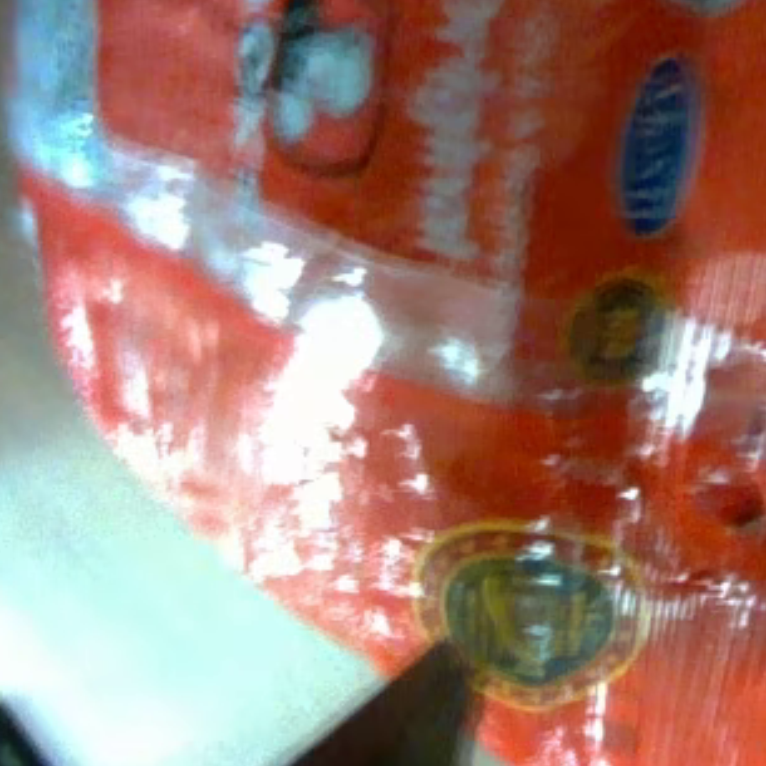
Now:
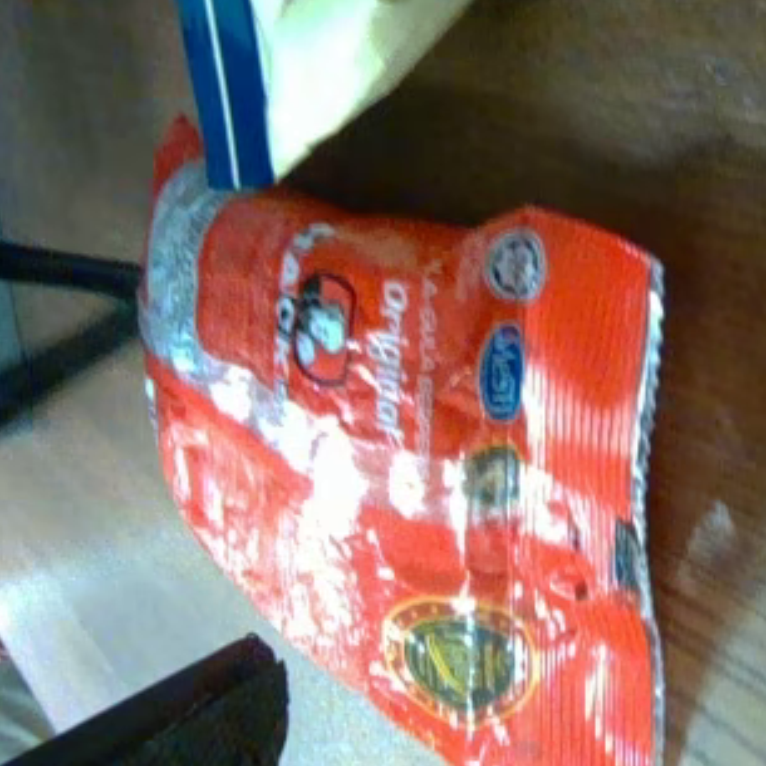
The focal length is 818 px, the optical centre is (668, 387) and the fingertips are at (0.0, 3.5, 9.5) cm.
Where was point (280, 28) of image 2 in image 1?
out of view
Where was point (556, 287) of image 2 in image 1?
out of view
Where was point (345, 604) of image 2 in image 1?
[349, 530]
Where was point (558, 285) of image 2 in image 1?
out of view
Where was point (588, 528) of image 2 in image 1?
out of view
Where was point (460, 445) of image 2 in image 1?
[572, 272]
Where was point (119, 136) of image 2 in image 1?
out of view
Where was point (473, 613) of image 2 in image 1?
[558, 546]
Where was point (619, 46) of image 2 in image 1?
out of view
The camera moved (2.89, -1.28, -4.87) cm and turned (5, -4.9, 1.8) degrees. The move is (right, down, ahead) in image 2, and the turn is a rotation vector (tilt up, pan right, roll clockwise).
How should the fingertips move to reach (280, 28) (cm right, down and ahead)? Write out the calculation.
Match in image 1: out of view, so can't triangulate
Depth: about 13.3 cm
Right of the camera = (x - centre x) * depth / focal length = (280 - 668) * 13.3 / 818 = -6.3 cm
Down from the camera = (y - centre y) * depth / focal length = (28 - 387) * 13.3 / 818 = -5.8 cm
From the fingertips = (right, down, depth) - fingertips = (-6.3, -5.8, 13.3) - (0.0, 3.5, 9.5) = (-6.3, -9.3, 3.8) cm
If I closed now, would that point be between the fingertips? no
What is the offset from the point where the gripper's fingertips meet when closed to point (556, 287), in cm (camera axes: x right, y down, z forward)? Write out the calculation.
Match in image 1: out of view, so can't triangulate
Depth: about 11.0 cm
Right of the camera = (x - centre x) * depth / focal length = (556 - 668) * 11.0 / 818 = -1.5 cm
Down from the camera = (y - centre y) * depth / focal length = (287 - 387) * 11.0 / 818 = -1.3 cm
From the fingertips = (right, down, depth) - fingertips = (-1.5, -1.3, 11.0) - (0.0, 3.5, 9.5) = (-1.5, -4.8, 1.5) cm
If I closed now, would that point be between the fingertips? no
